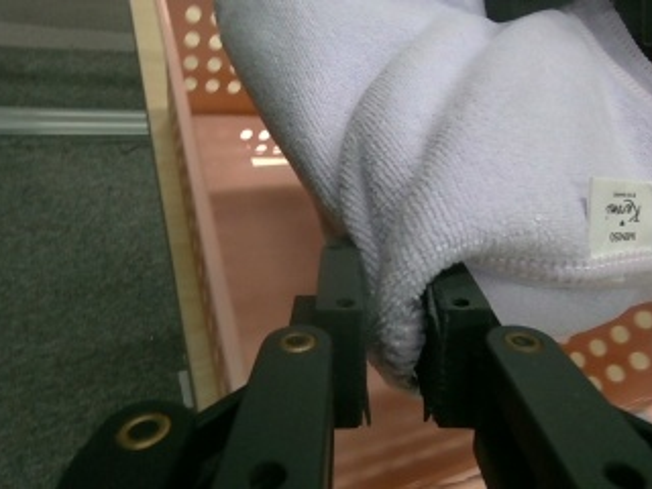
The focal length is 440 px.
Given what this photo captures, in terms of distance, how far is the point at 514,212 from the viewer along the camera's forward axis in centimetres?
9.4

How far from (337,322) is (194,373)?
0.461 feet

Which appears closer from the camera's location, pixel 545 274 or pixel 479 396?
pixel 479 396

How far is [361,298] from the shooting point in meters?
0.082

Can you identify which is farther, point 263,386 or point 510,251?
point 510,251

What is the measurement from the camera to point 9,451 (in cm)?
70.8

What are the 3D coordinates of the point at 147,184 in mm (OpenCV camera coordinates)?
(-440, -149, 1110)

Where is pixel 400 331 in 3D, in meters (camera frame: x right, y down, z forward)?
(0.015, 0.018, 0.090)

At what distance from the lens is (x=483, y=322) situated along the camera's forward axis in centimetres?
7.8

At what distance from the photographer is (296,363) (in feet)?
0.216

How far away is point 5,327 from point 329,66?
92.2cm

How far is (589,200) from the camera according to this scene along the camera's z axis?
0.414 feet

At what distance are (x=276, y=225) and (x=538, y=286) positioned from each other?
187 millimetres

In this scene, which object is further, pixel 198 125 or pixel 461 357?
pixel 198 125

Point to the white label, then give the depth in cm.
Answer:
[622,216], 13.0 cm

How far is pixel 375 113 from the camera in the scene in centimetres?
10.6

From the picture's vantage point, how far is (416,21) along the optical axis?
0.146m

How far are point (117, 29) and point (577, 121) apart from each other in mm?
1701
